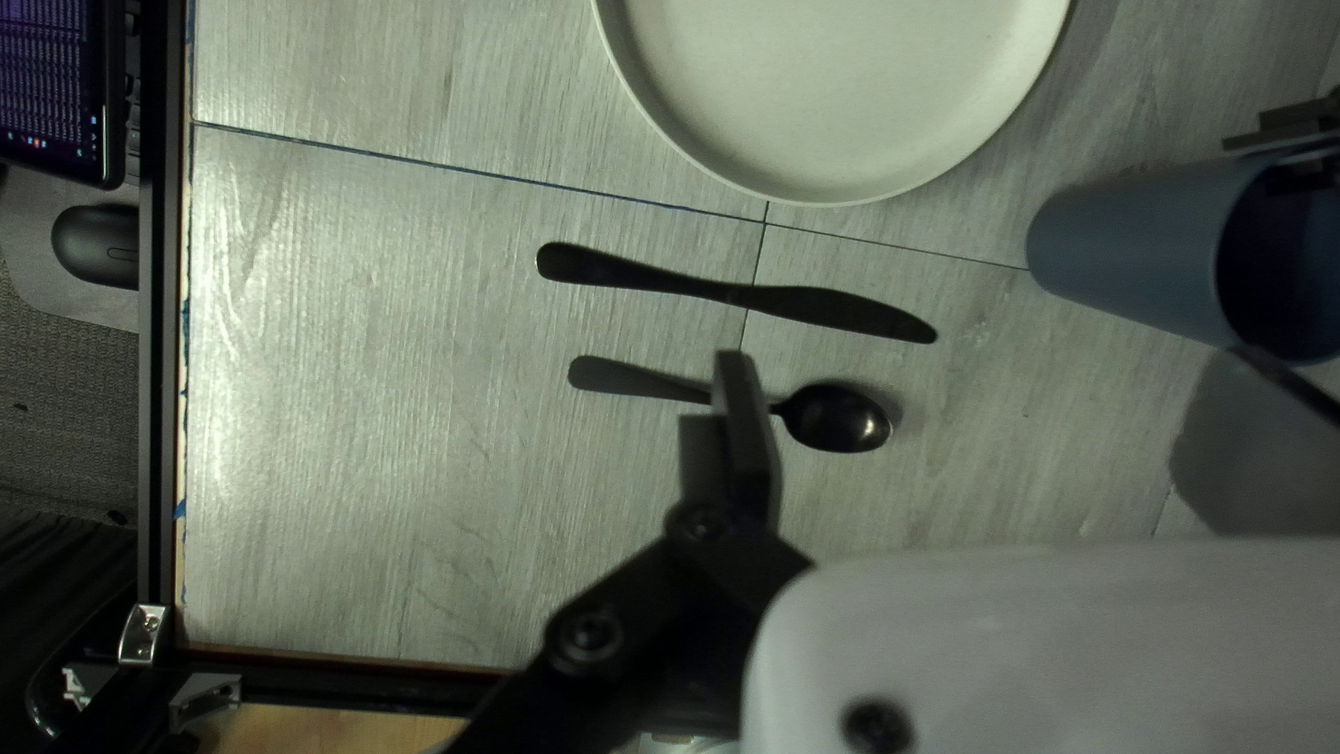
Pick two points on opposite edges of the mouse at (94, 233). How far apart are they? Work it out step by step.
Physical size ≈ 8.7 cm
Opposite edges: (94, 204), (94, 283)
Size in the image = 283 − 204 = 79 px
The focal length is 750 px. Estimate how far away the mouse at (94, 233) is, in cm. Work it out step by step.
Distance from the camera = focal length × physical size ÷ size in the image = 750 × 8.7 ÷ 79 = 82.6 cm
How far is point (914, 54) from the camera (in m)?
0.407
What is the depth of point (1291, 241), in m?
0.343
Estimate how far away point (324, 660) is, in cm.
46.5
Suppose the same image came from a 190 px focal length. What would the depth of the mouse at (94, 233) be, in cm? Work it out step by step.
Distance from the camera = focal length × physical size ÷ size in the image = 190 × 8.7 ÷ 79 = 20.9 cm
